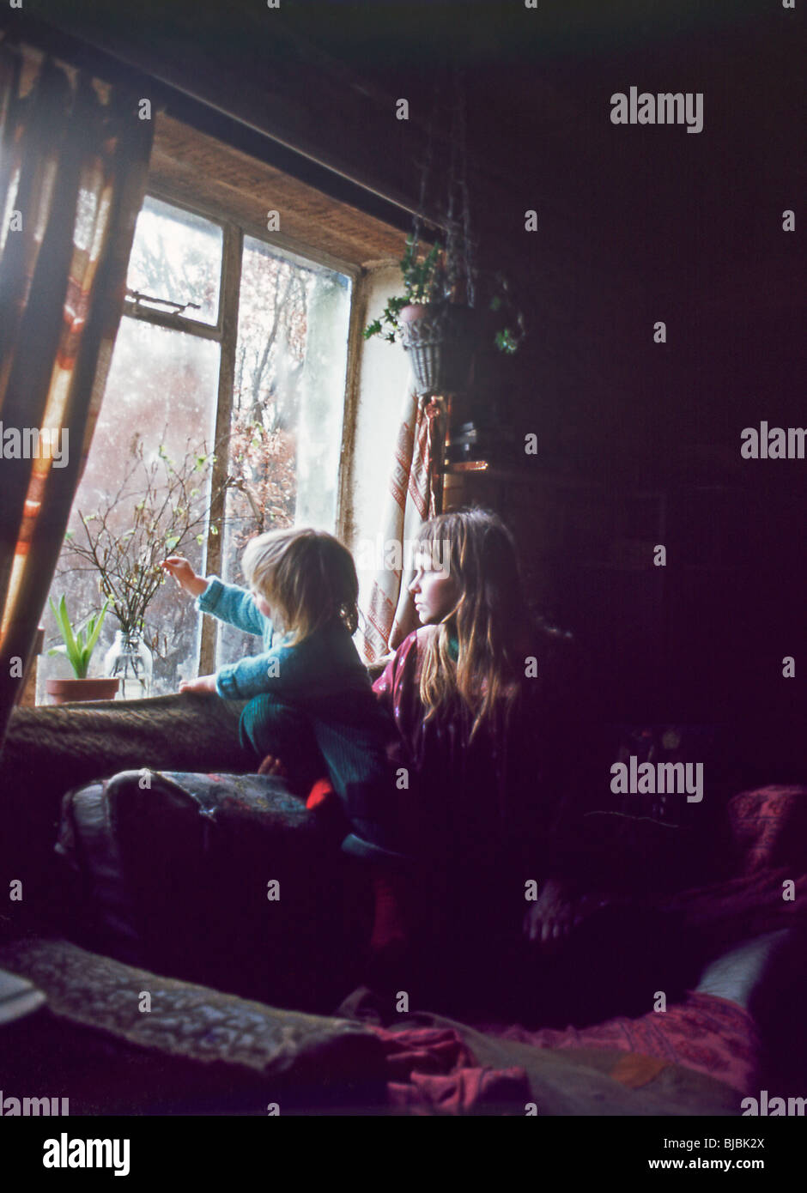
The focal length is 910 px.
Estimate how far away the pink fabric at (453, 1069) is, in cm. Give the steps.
Endpoints: (387, 1074), (527, 1078)
Actual size ≈ 23.5 cm
Size in pixels = sqrt((527 - 387)^2 + (1078 - 1074)^2) = 140 px
Depth = focal length * actual size / size in pixels = 910 * 23.5 / 140 = 152.8 cm
